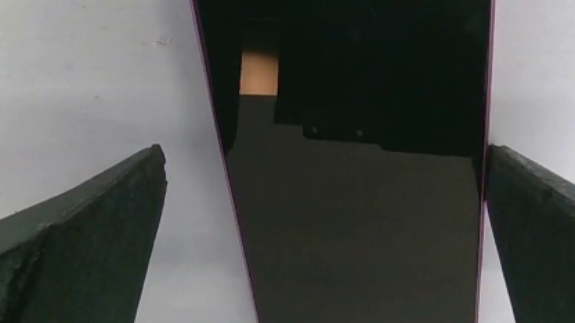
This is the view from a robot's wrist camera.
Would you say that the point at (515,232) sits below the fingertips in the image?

Yes.

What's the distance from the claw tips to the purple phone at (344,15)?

0.041 m.

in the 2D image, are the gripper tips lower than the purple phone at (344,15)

Yes.

